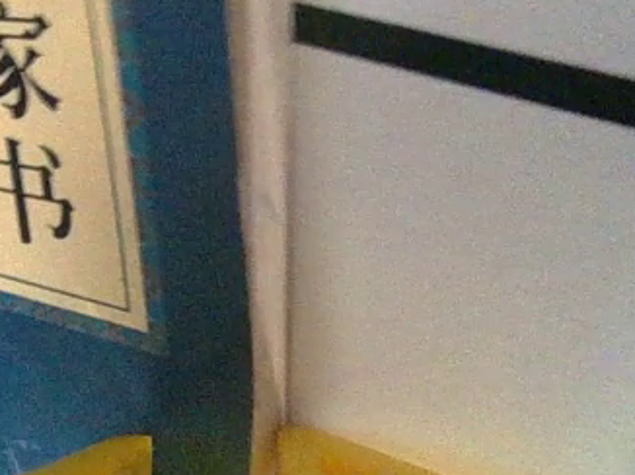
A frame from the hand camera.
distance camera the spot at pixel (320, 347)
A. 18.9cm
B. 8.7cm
B
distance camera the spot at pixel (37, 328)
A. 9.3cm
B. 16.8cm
A
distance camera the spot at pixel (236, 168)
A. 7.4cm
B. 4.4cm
A
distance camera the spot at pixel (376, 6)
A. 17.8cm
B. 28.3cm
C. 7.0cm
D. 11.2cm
C
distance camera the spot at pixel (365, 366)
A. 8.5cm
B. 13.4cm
A
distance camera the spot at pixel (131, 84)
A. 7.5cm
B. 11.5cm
A
